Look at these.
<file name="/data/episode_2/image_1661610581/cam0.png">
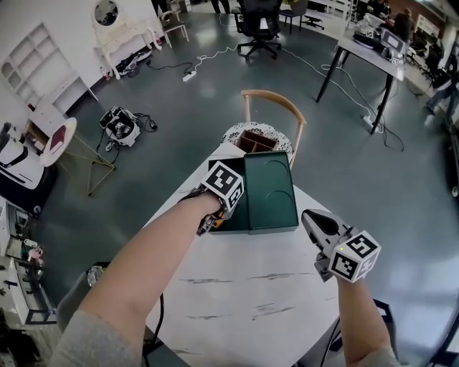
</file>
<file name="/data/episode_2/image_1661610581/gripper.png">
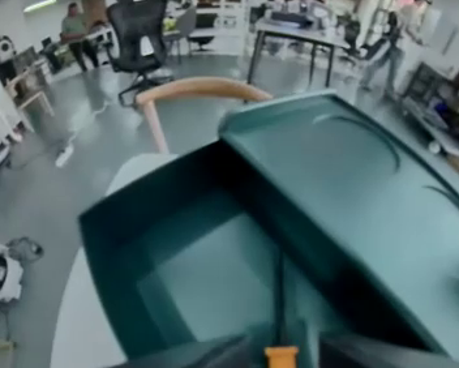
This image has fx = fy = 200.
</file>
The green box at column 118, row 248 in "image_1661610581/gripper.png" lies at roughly 169 mm from the camera.
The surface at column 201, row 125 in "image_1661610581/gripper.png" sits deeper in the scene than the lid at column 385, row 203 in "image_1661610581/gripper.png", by 1583 mm.
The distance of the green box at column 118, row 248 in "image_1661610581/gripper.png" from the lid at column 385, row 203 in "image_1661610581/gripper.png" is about 219 mm.
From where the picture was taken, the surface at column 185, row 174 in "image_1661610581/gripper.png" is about 168 mm away.
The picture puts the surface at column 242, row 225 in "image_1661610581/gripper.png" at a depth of 182 mm.
